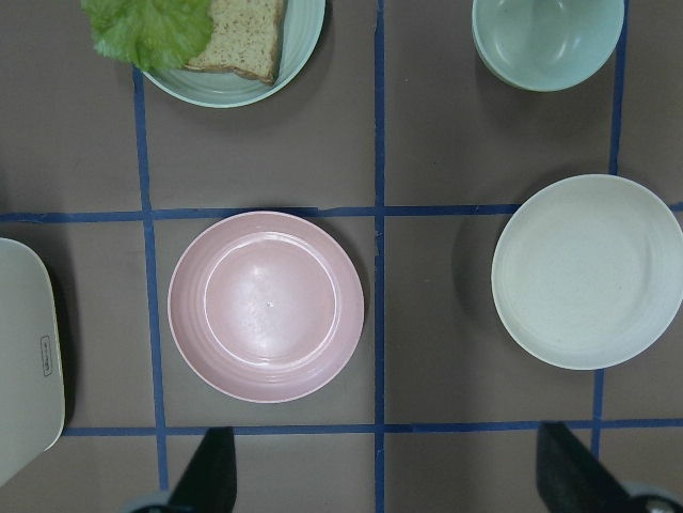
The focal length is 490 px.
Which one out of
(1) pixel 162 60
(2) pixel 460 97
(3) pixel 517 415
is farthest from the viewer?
(3) pixel 517 415

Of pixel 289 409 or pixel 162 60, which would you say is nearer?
pixel 162 60

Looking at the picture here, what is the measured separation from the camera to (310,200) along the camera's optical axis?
0.52 m

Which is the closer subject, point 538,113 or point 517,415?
point 538,113

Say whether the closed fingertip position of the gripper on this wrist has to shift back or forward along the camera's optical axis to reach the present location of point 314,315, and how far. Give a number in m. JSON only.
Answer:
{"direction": "forward", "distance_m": 0.374}

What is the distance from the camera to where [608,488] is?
0.367 ft

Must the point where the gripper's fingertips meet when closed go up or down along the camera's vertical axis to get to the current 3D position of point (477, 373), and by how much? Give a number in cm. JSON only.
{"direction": "down", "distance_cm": 7.2}

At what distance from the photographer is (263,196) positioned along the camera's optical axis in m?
0.52

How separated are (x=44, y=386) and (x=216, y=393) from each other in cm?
17.1

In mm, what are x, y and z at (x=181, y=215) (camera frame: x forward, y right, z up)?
(522, -174, 43)

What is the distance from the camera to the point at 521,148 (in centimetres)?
51.2

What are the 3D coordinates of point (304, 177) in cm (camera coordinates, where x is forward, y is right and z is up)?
(51.7, -4.4, 8.1)

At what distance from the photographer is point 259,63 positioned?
477 millimetres

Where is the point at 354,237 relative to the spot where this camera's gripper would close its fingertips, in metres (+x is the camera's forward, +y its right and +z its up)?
(0.365, -0.003, 0.077)

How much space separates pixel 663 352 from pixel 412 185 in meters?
0.33

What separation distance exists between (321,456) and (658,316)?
0.39 meters

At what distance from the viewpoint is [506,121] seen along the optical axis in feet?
1.67

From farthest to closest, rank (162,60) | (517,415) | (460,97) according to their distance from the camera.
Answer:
(517,415) > (460,97) > (162,60)

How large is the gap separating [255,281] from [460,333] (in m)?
0.23

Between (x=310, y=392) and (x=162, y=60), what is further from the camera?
(x=310, y=392)

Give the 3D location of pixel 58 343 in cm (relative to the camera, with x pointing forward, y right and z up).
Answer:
(52.5, -30.7, -9.4)

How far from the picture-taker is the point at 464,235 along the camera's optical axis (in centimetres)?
52.4

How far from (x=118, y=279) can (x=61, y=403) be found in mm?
146

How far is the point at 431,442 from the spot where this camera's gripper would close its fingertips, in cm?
43.3

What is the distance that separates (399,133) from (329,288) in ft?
0.58

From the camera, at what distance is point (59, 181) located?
20.32 inches

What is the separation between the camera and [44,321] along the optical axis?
50.2cm
